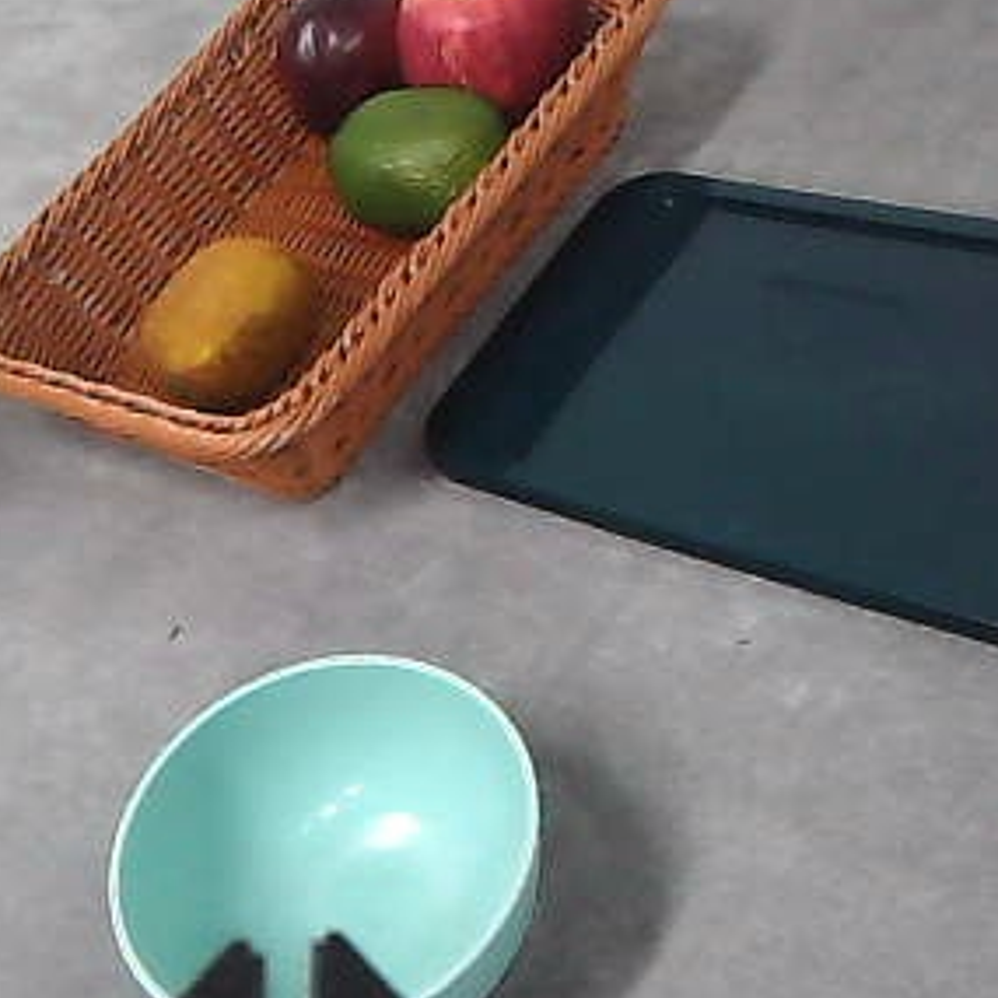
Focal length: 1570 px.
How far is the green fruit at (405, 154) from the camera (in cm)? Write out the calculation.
Physical span ≈ 6.3 cm
Edges: (351, 214), (464, 90)
Apparent span = sqrt((464 - 351)^2 + (214 - 90)^2) = 168 px
Depth = focal length * physical span / apparent span = 1570 * 6.3 / 168 = 58.9 cm
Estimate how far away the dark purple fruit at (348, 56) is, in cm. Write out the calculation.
Physical span ≈ 5.3 cm
Edges: (278, 56), (397, 56)
Apparent span = 397 - 278 = 119 px
Depth = focal length * physical span / apparent span = 1570 * 5.3 / 119 = 69.9 cm
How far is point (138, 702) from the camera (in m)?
0.547
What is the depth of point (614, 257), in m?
0.601
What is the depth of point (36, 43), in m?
0.882
